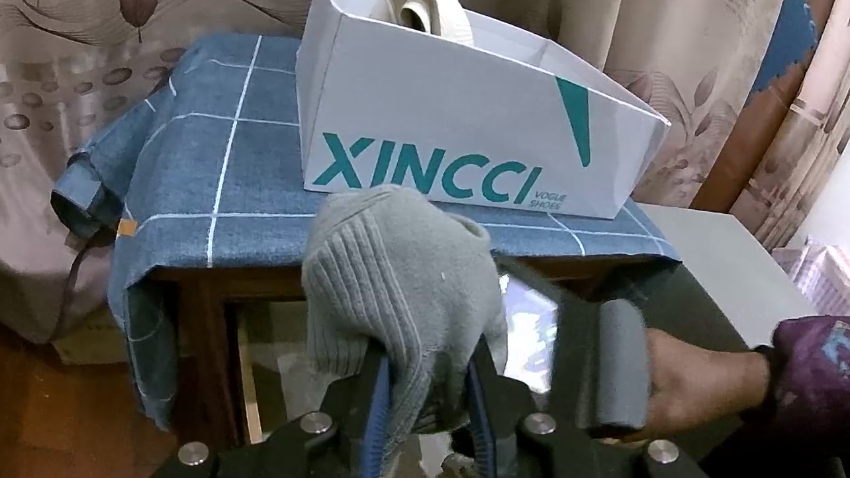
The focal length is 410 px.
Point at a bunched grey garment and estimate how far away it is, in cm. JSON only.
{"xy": [400, 288], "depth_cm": 10.9}
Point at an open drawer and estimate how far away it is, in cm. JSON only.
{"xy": [275, 348], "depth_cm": 39.3}
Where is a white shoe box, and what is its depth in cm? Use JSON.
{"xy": [453, 110], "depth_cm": 24.0}
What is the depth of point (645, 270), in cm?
42.0
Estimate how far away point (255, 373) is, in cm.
36.0
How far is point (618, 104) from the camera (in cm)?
26.5
